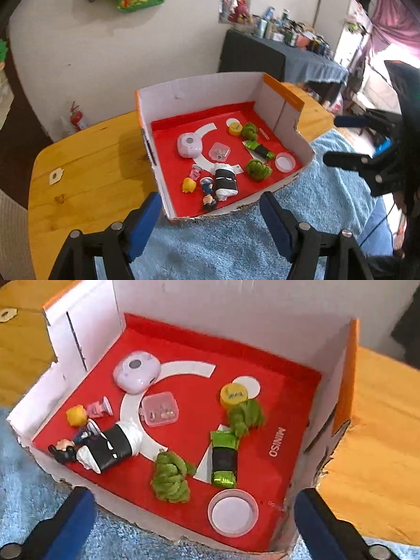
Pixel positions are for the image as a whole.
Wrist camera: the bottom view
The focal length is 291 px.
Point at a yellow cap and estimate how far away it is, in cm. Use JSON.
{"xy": [233, 396], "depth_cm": 28.6}
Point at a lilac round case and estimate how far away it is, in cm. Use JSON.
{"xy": [136, 369], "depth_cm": 30.2}
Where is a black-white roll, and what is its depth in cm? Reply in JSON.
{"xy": [110, 447], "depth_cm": 24.9}
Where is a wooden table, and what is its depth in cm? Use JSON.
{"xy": [413, 443], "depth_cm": 26.0}
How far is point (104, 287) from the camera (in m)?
0.307
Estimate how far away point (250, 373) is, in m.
0.312
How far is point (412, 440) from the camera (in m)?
0.262
